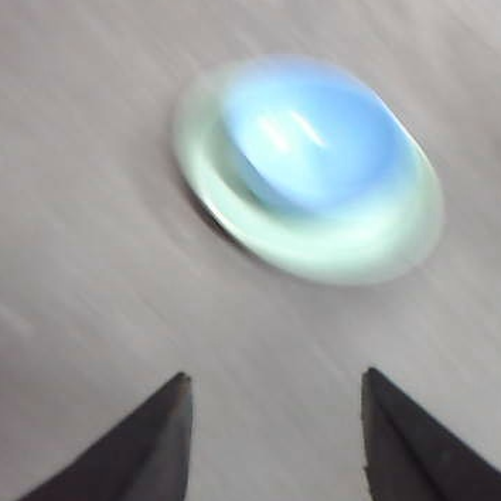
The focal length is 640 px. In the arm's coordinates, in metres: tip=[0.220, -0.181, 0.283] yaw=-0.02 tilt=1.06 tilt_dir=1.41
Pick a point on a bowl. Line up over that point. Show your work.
Bowl: at (312, 135)
Going straight down, the gripper lands: below the image
Error right in the image ≈ 0.084 m
Error up in the image ≈ 0.342 m
Image right, in the arm's axes = (cos(yaw), sin(yaw)) = (cos(-0.02), sin(-0.02)) = (1.000, -0.020)
Image up, in the arm's axes = (-sin(yaw), cos(yaw)) = (0.020, 1.000)
Move = error right · image right + error up · image up = 0.084 · (1.000, -0.020) + 0.342 · (0.020, 1.000) = (0.091, 0.340) m
New position = tip + move = (0.220, -0.181) + (0.091, 0.340) = (0.311, 0.159) m
Length of the move = √(0.091² + 0.340²) = 0.352 m
Lined up before moving (within 0.02 m)? 0.352 ≥ 0.02, so no
